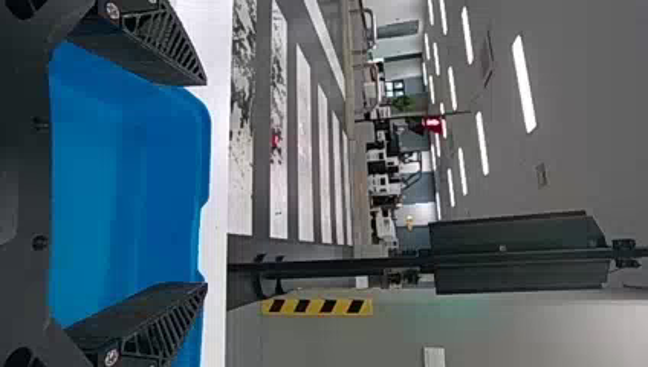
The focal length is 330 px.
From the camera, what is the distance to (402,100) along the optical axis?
6651 mm

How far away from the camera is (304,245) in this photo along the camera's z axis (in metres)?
3.406

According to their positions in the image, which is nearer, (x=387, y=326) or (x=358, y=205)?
(x=387, y=326)

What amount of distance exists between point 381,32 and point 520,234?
6.117 metres

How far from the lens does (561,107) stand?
3.210 m

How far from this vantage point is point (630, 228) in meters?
2.405

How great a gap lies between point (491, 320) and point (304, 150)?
237.7cm

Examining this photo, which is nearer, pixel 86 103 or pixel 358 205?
pixel 86 103

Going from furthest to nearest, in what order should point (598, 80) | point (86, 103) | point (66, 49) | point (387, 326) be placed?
point (598, 80)
point (387, 326)
point (86, 103)
point (66, 49)

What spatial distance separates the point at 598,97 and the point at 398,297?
7.647 feet

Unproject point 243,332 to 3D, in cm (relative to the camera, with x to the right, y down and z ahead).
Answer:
(-52.5, 93.0, 204.2)

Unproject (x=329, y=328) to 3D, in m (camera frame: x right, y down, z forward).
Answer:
(0.004, 0.973, 2.208)

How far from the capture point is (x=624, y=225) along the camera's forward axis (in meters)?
2.460

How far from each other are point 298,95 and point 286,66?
0.378m

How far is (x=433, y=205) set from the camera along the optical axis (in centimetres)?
670.5

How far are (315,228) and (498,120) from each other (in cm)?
301.7

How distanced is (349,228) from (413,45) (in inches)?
152.98

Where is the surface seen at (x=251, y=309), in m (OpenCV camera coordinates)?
(-0.508, 0.838, 2.173)

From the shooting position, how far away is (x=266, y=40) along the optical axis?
9.284 ft

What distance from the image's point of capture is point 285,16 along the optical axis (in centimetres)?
331.9

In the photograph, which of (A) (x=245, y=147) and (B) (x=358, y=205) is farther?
(B) (x=358, y=205)

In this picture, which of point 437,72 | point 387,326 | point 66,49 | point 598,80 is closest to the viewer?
point 66,49

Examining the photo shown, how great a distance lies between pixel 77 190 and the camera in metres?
0.312
